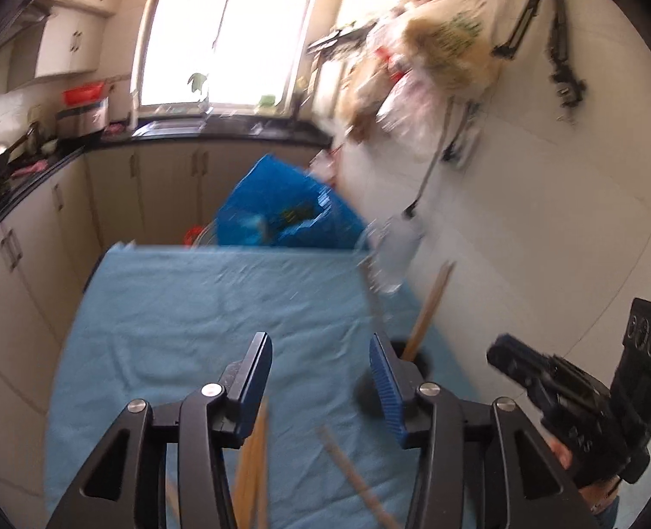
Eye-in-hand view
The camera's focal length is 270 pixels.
[request] Does the spot at pixel <408, 174> or the spot at pixel <263, 482> sit farther from the camera? Answer in a sentence.
[reply] Of the spot at pixel <408, 174> and the spot at pixel <263, 482>, the one with the larger depth is the spot at pixel <408, 174>.
[request] Report the depth value at the spot at pixel <369, 157>. Measure in centimetres. Answer in a sentence.
[reply] Judging by eye, the spot at pixel <369, 157> is 99.1 centimetres from the camera.
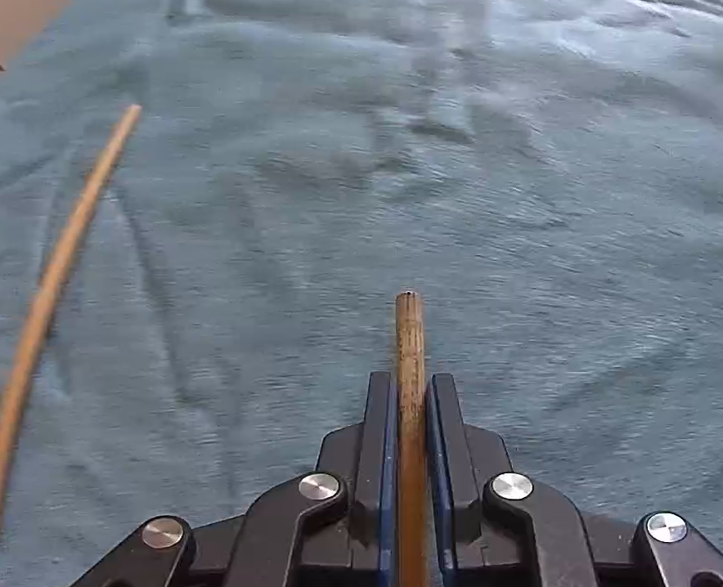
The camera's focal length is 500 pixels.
[request] Does the spot at pixel <702, 463> or the spot at pixel <182, 517> sit farther from the camera? Answer in a sentence.
[reply] Of the spot at pixel <702, 463> and the spot at pixel <182, 517>, the one with the larger depth is the spot at pixel <182, 517>.
[request] Report the depth value at the spot at pixel <504, 337>. Measure in centimetres. Answer in a sentence.
[reply] Judging by eye, the spot at pixel <504, 337> is 13.8 centimetres from the camera.
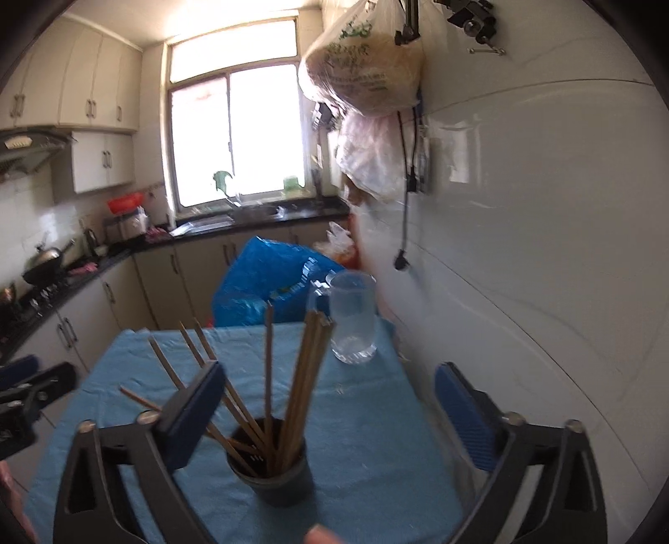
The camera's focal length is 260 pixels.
[request] Does the spot at pixel <212, 373> or the spot at pixel <542, 245> sit farther from the camera? Answer in a sentence.
[reply] Of the spot at pixel <212, 373> and the spot at pixel <542, 245>, the one with the larger depth is the spot at pixel <542, 245>.
[request] Report the depth value at the spot at pixel <287, 207>. Measure in centimetres. Answer in a sentence.
[reply] Judging by eye, the spot at pixel <287, 207> is 174.1 centimetres from the camera.
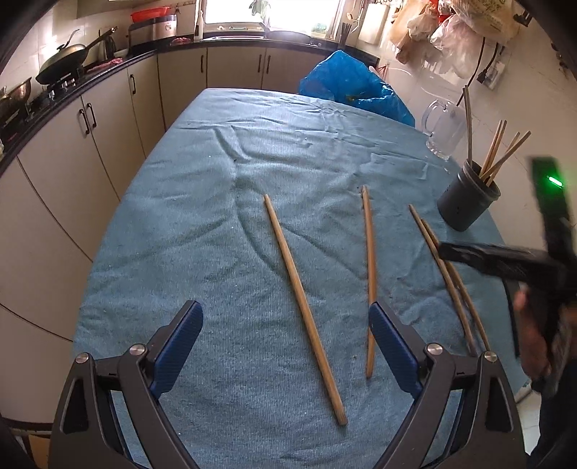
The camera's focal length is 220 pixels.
[request] Does the spot at pixel <377, 409> or the spot at pixel <139, 237> sit farther from the camera? Answer in a sentence.
[reply] Of the spot at pixel <377, 409> and the spot at pixel <139, 237>, the one with the larger depth is the spot at pixel <139, 237>.
[request] Report the depth value at the spot at pixel <439, 136>. Measure in centimetres. Answer in a sentence.
[reply] Judging by eye, the spot at pixel <439, 136> is 42.5 centimetres from the camera.
